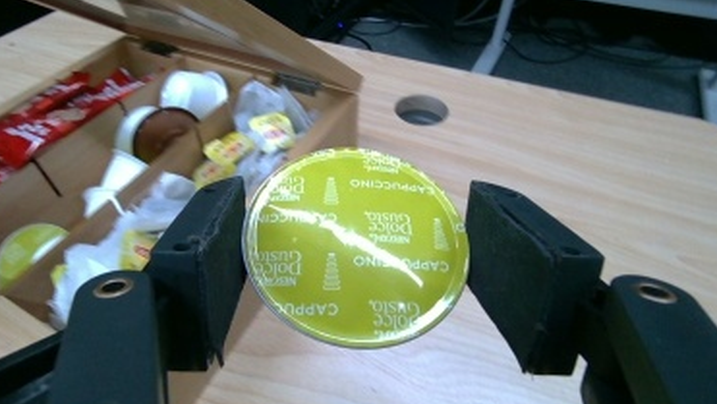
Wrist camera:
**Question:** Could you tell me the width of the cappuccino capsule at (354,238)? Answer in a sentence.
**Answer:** I'd put it at 4.7 cm.

